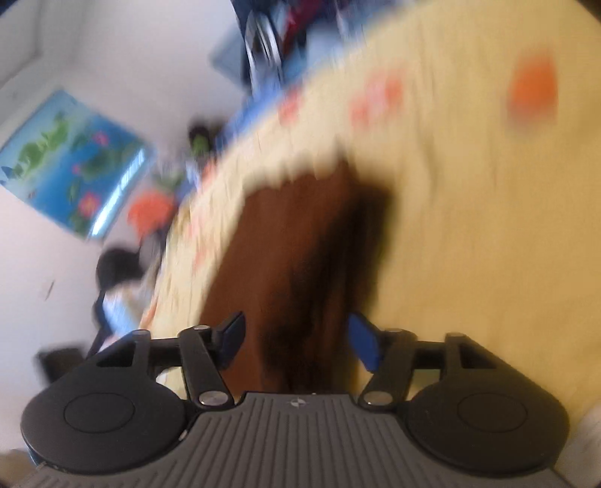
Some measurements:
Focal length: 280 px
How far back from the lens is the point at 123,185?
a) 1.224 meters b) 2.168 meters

b) 2.168 meters

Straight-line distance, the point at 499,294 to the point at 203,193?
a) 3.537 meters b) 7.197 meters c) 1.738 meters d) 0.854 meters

d) 0.854 meters

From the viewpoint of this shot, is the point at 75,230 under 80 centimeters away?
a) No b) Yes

a) No

